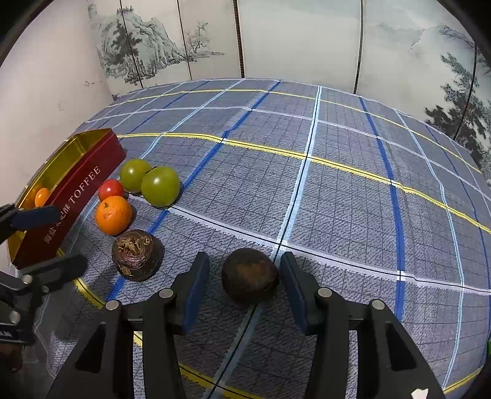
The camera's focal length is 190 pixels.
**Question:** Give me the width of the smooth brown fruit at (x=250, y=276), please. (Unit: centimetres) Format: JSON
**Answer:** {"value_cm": 3.3}

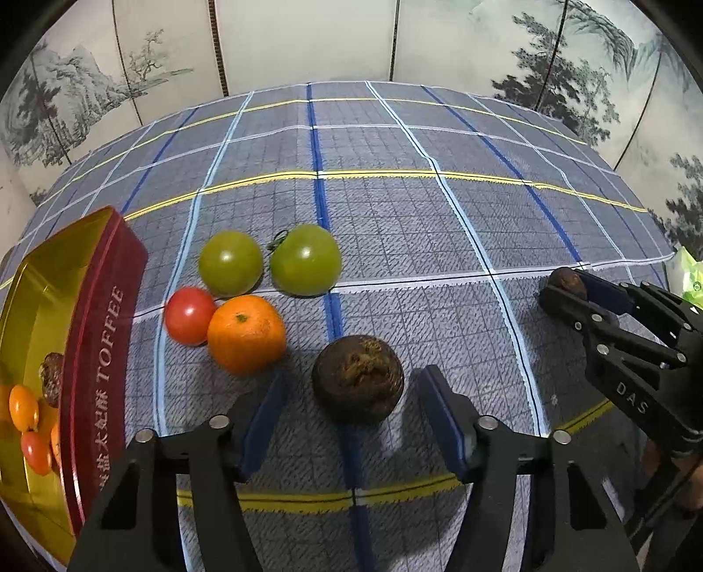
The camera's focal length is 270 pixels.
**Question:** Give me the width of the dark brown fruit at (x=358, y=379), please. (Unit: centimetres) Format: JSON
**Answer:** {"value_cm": 3.8}

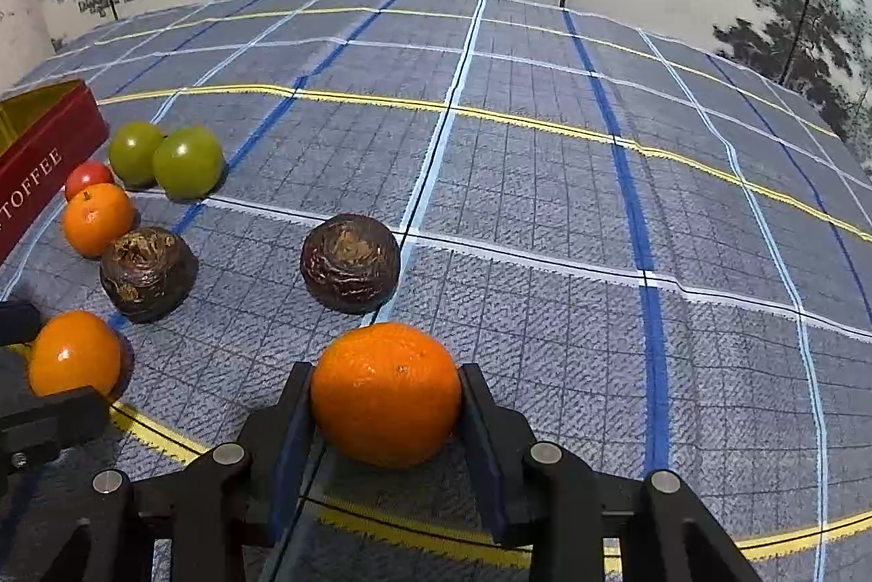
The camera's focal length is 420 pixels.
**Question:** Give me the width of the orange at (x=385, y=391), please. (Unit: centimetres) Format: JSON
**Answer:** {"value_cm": 3.8}

